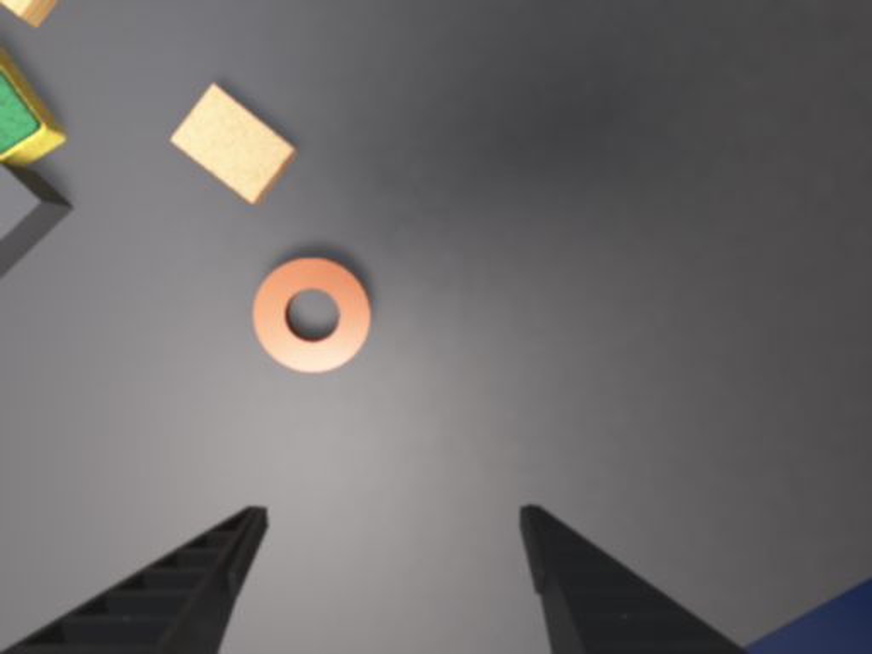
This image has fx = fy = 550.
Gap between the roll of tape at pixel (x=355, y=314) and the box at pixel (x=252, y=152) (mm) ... 39 mm
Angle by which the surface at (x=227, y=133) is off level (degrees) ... 0 degrees
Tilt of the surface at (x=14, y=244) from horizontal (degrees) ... 90 degrees
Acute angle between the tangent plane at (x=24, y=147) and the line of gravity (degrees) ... 1 degree
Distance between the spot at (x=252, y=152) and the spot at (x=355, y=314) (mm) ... 107 mm
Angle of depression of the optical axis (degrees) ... 81 degrees
